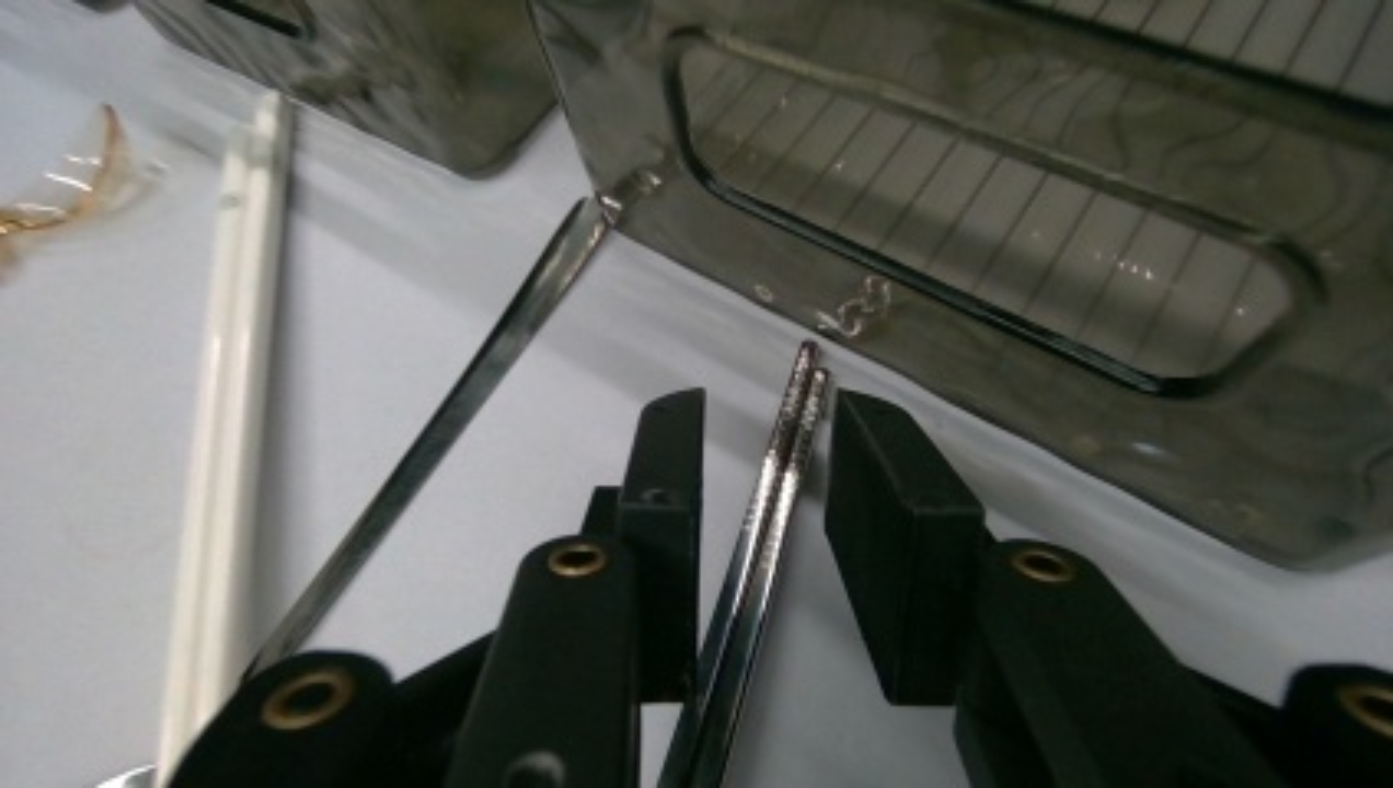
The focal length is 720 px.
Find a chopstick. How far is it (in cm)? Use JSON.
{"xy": [211, 645], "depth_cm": 13.1}
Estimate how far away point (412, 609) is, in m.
0.131
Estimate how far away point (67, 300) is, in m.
0.182
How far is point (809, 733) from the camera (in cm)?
11.2
